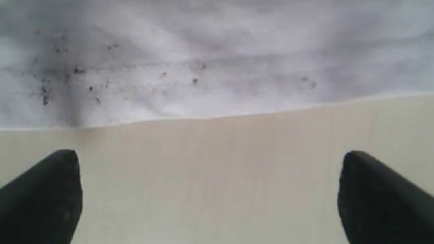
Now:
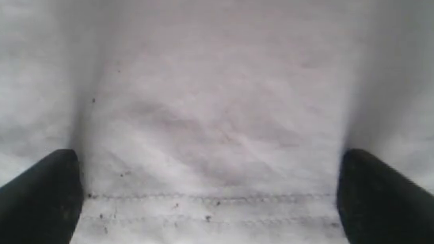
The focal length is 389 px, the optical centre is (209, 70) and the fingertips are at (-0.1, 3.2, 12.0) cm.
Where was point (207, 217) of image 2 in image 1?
[194, 80]
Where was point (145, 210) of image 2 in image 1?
[135, 79]
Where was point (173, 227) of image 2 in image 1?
[161, 95]
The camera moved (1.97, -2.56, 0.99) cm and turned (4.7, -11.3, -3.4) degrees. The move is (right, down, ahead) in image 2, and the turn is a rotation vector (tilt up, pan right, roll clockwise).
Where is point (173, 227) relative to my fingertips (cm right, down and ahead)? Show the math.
In image 1: (161, 95)
Lens distortion: small
Without the rotation = (161, 95) rotated by (-4.7, 11.3, 3.4) degrees = (236, 127)
Parallax in y = 127 - 227 = -100 px
Pixels from centre = 127 - 70 = 57 px
Depth = (focal length * move down - pixels from centre * move ahead) / parallax = (389 * (-2.56) - 57 * 0.99) / (-100) = (-995.84 - 56.43) / (-100) = -1052.27 / (-100) = 10.5 cm
Right of the camera = (x - centre x) * depth / focal length = (173 - 209) * 10.5 / 389 = -1.0 cm
Down from the camera = (y - centre y) * depth / focal length = (227 - 70) * 10.5 / 389 = 4.2 cm
Offset = (right, down, depth) - fingertips = (-1.0, 4.2, 10.5) - (-0.1, 3.2, 12.0) = (-0.9, 1.0, -1.5) cm
Would closing now pinch that exact spot? yes
